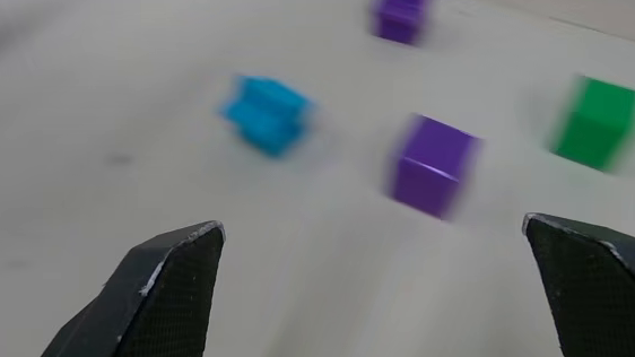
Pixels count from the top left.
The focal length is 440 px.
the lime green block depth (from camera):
0.191 m.
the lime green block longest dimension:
0.038 m.
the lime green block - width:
0.026 m.
